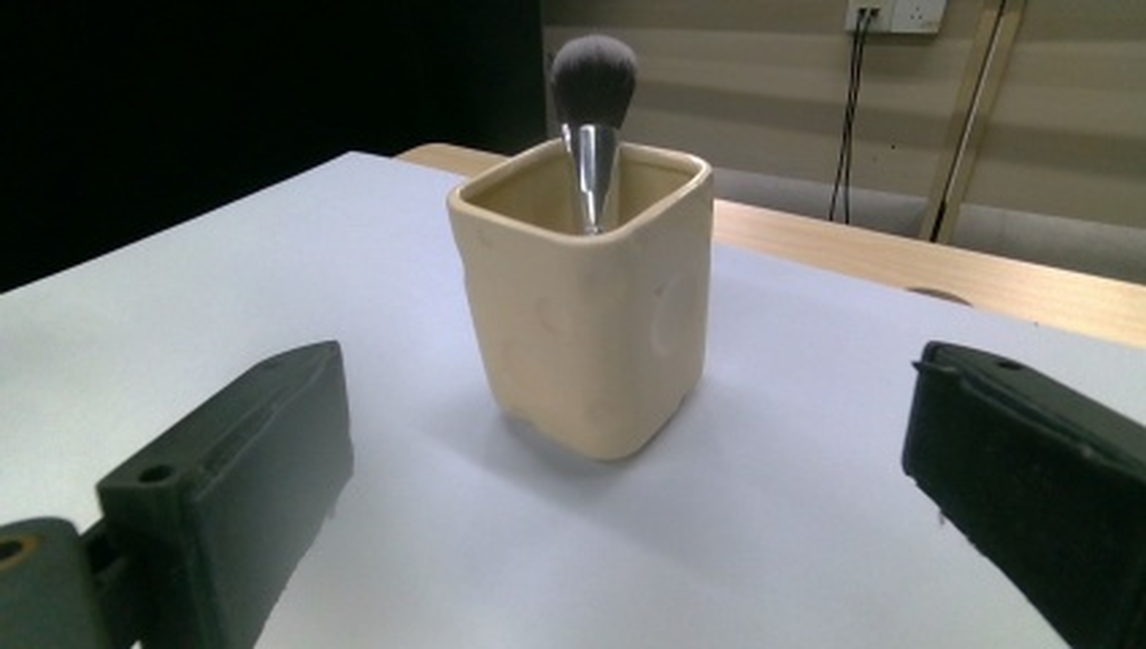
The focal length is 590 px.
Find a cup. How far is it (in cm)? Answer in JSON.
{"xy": [587, 325], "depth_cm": 19.9}
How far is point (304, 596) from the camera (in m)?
0.21
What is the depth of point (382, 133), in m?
1.02
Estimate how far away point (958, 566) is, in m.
0.20
